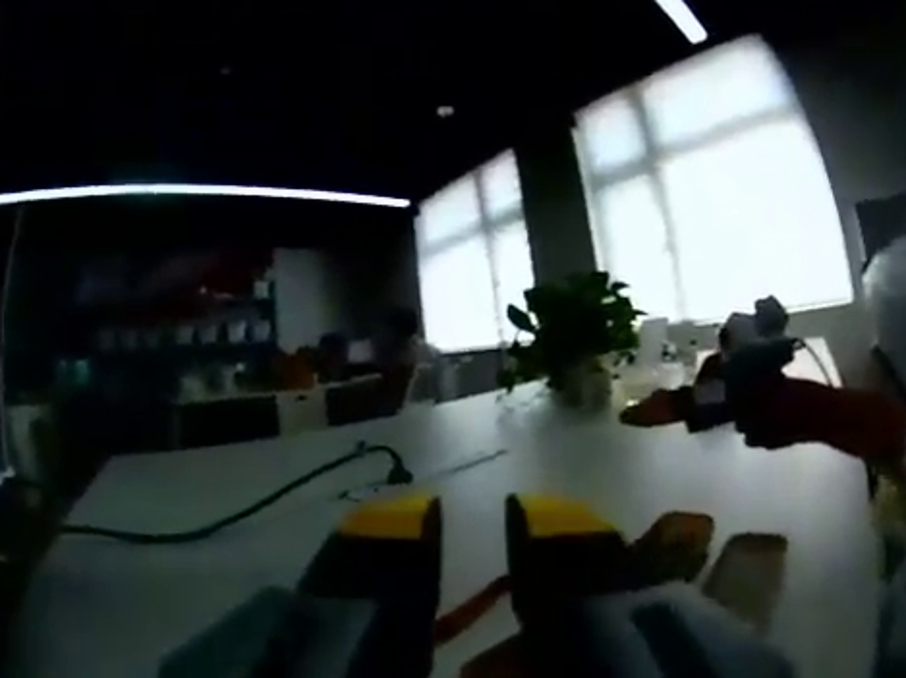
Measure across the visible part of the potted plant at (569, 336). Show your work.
Actual size ≈ 34.3 cm
Edge pixels: (518, 330), (637, 344)
Size in pixels = sqrt((637 - 518)^2 + (344 - 330)^2) = 120 px
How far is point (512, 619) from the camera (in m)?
0.222
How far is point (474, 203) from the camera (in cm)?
384.8
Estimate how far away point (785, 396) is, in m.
0.289
